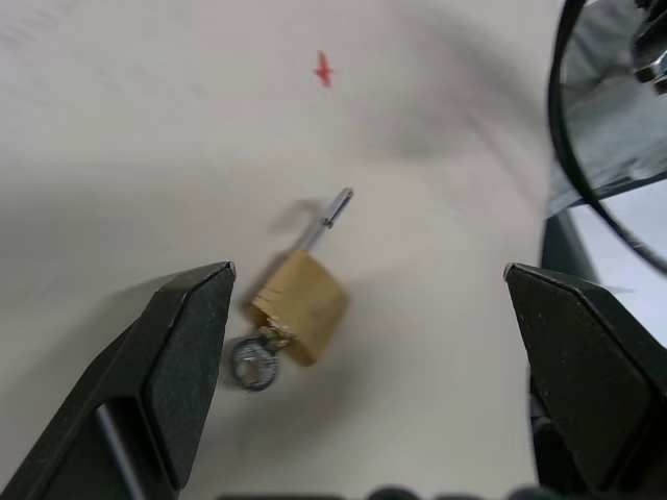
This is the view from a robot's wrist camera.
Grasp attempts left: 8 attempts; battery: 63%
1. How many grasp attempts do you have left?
8 attempts
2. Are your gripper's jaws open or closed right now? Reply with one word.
Open
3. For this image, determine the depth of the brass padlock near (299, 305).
~10.6 centimetres
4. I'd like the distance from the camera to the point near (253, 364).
~9.9 centimetres
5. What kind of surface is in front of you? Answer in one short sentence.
It is a plain, off-white flat surface.
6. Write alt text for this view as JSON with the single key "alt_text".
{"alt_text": "A brass padlock seen between two black gripper fingers, with a small red mark beyond it."}
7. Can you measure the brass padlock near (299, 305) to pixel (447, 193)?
~10.5 centimetres
